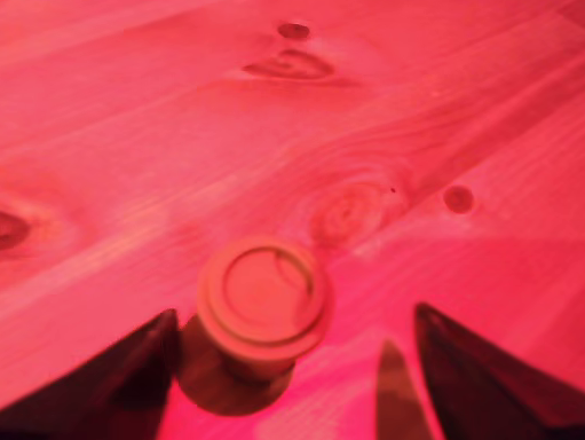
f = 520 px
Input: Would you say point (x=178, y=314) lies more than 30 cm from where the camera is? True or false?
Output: false
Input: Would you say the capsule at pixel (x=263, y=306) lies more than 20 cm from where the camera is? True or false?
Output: false
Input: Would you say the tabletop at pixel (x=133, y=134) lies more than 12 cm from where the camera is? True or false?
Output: true
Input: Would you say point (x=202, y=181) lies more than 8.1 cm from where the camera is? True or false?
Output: true
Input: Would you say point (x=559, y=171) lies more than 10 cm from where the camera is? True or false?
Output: true
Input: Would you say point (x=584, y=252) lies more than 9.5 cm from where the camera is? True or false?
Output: true
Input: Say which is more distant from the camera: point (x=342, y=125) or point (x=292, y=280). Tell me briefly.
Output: Point (x=342, y=125), I'd say.
